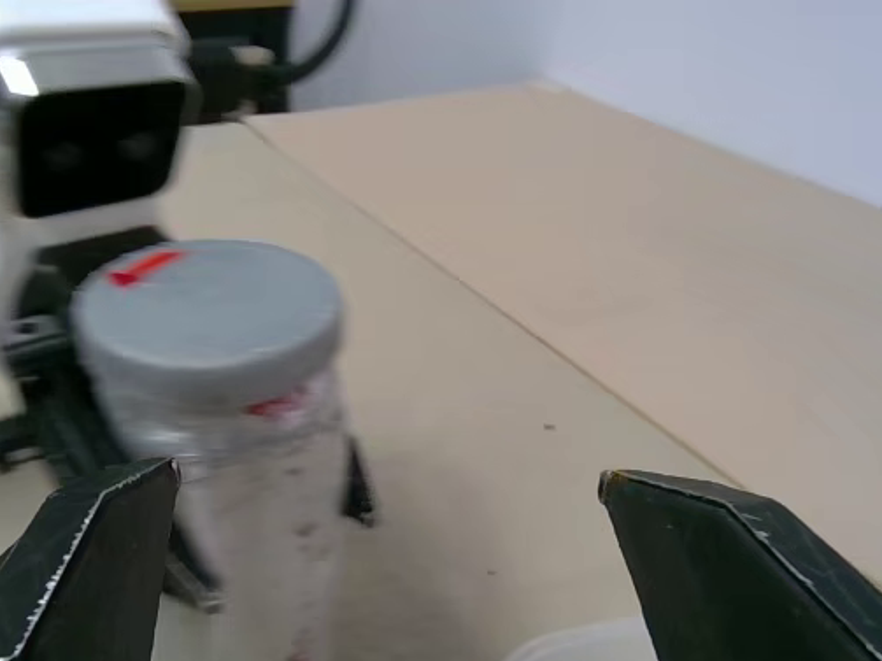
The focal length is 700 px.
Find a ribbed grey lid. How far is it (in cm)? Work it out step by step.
Pixel: (200, 323)
Edges: (74, 324), (341, 324)
Span in pixels = 341 - 74 = 267 px
Real span: about 4.9 cm
Distance = focal length * real span / span in pixels = 700 * 4.9 / 267 = 12.8 cm
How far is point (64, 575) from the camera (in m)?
0.064
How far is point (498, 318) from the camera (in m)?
0.398
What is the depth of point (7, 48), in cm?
13.6
